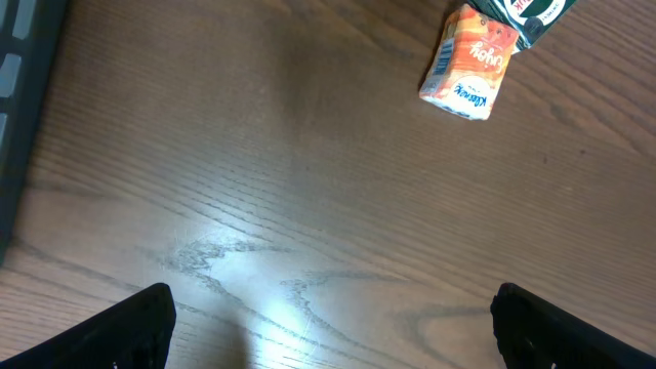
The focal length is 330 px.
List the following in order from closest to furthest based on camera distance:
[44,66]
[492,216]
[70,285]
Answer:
[44,66]
[70,285]
[492,216]

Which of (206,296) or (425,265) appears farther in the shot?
(425,265)

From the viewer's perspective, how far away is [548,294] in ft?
1.083

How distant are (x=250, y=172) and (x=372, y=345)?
7.64 inches

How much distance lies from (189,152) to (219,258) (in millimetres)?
90

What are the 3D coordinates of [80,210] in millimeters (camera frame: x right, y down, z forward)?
(-191, 19, 253)

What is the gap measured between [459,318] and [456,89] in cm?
21.3

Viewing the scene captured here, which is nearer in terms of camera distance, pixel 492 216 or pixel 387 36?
pixel 387 36

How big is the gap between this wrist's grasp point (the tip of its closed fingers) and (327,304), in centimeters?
21.3

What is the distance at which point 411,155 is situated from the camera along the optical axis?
28.8 cm

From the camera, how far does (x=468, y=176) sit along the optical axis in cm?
29.9

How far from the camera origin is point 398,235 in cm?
29.6

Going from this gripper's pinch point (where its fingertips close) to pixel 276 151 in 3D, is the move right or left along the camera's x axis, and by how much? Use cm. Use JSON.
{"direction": "left", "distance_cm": 4.2}

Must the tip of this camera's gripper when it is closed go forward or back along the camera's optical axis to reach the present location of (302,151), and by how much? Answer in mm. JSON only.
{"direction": "forward", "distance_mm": 178}

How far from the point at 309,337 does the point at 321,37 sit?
25.6 centimetres

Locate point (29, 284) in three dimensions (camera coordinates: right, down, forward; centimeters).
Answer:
(-23.2, 7.7, 25.5)

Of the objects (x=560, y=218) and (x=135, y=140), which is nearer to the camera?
(x=135, y=140)

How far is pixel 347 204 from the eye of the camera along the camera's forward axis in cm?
28.5

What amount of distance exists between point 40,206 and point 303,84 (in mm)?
220

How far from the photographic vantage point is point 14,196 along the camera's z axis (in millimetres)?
241

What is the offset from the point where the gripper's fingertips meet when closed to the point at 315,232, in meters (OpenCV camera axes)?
(-0.011, 0.006, 0.189)

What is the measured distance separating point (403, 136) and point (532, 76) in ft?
0.432

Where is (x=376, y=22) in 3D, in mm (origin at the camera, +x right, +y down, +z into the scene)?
(38, -132, 268)

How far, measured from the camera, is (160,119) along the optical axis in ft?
0.830

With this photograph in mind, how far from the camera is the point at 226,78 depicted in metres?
0.256

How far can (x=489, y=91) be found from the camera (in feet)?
0.837

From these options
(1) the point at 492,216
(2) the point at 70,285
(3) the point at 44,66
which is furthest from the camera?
(1) the point at 492,216
